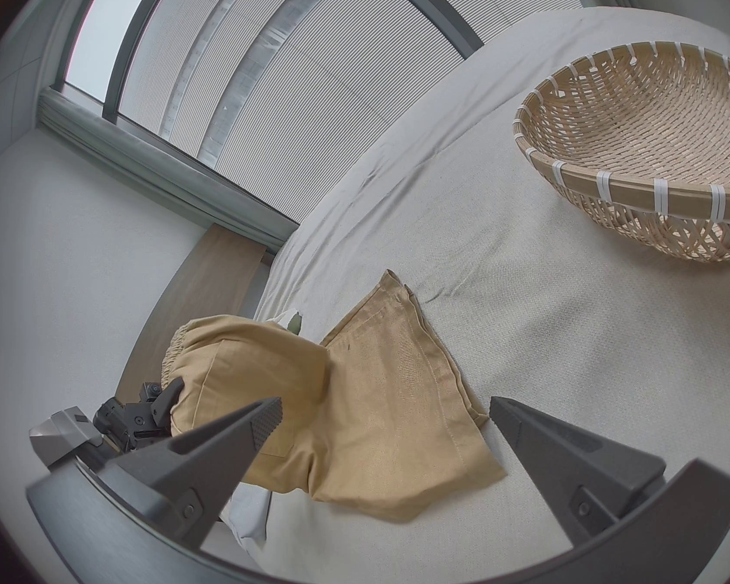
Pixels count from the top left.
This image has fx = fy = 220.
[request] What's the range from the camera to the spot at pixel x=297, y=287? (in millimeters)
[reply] 698
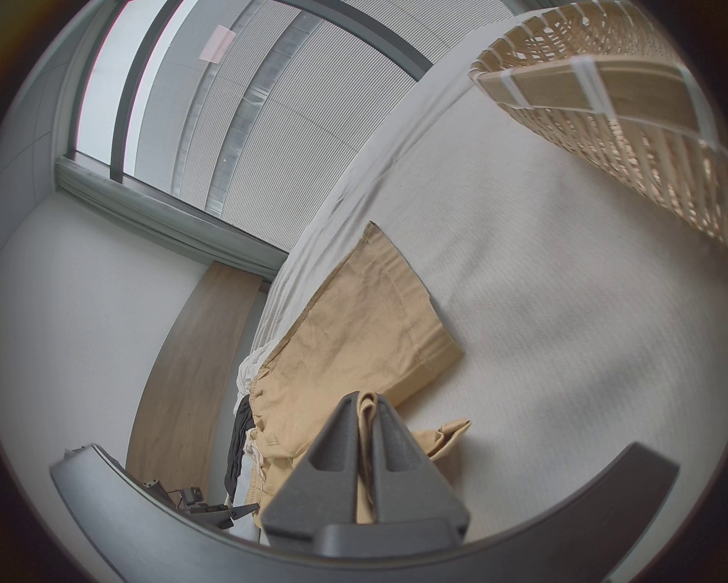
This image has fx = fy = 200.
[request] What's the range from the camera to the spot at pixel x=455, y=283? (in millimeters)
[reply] 128
